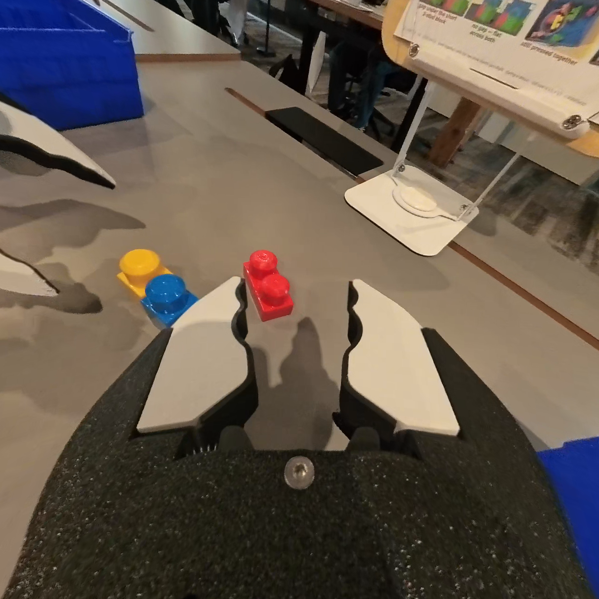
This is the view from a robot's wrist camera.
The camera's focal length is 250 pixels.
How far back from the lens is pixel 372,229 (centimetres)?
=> about 36.6 cm
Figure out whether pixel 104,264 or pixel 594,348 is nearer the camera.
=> pixel 104,264
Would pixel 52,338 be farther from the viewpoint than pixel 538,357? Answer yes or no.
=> no
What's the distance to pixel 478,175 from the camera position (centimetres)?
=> about 227.5 cm
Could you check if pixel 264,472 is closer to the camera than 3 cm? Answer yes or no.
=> no
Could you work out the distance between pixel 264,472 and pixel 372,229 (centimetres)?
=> about 36.4 cm
